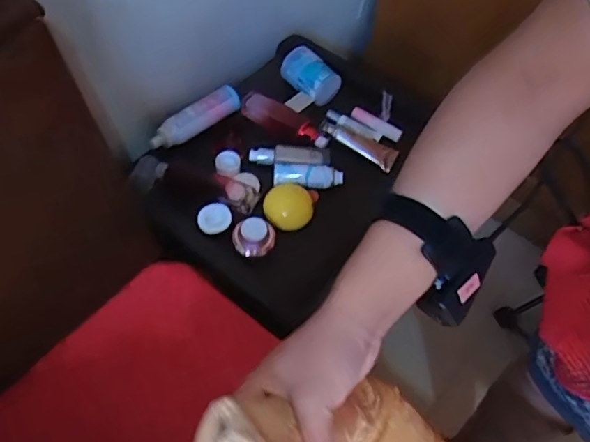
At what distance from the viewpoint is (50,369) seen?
61.5cm

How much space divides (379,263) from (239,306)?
371 mm

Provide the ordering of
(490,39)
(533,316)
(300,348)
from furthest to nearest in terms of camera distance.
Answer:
(533,316) → (490,39) → (300,348)

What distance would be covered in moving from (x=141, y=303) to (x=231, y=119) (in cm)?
35.3

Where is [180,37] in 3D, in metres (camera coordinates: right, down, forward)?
(-0.168, -0.270, 0.785)

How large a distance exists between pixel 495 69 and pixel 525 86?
2.4 centimetres

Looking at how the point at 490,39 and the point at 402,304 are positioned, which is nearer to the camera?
the point at 402,304

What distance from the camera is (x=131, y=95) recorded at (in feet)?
2.69

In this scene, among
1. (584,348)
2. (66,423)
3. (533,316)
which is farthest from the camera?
(533,316)

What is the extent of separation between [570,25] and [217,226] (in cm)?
51.1

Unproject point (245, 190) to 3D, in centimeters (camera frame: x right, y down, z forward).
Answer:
(-6.9, -4.3, 74.8)

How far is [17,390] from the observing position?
1.961 feet

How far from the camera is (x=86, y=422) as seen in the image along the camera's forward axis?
60.8 centimetres

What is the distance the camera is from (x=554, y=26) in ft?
1.14

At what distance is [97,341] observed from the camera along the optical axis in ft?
2.09

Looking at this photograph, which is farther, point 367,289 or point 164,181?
point 164,181

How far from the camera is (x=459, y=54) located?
1.04m

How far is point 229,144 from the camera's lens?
32.66 inches

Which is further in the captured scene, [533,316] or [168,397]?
[533,316]

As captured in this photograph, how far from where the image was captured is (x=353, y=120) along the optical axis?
89.2 cm

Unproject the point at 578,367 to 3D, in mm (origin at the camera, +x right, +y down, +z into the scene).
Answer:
(282, 146, 530)

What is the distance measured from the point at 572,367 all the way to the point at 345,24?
928mm

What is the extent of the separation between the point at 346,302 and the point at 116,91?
59.3cm
